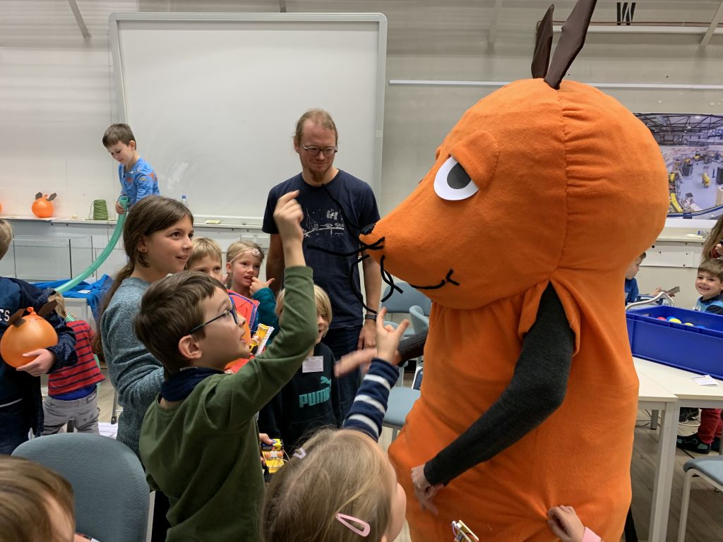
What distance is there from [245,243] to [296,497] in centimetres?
218

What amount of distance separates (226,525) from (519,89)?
109cm

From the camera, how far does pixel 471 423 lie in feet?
3.14

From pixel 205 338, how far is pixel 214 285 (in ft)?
0.42

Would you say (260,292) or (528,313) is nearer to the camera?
(528,313)

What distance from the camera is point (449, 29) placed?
431 centimetres

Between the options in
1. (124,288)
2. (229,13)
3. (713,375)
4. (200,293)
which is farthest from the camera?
(229,13)

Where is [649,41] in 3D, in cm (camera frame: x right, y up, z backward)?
(246, 196, -427)

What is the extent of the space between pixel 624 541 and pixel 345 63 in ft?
11.6

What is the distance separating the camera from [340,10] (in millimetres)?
4309

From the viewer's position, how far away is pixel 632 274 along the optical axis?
299cm

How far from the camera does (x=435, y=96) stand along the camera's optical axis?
438 cm

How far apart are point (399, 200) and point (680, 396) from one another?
3091 millimetres

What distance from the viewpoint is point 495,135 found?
0.88 metres

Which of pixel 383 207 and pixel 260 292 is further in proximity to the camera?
pixel 383 207

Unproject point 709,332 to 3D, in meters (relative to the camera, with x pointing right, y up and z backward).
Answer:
(1.41, -0.25, -2.03)

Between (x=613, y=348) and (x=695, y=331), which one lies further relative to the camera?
(x=695, y=331)

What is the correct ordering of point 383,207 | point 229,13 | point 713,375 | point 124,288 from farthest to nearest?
point 383,207 → point 229,13 → point 713,375 → point 124,288

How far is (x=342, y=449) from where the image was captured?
81 cm

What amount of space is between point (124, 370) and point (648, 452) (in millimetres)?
2995

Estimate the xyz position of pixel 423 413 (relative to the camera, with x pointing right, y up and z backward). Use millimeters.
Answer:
(134, -304, -1067)

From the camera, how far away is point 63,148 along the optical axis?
470cm

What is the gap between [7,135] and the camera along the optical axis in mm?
4758
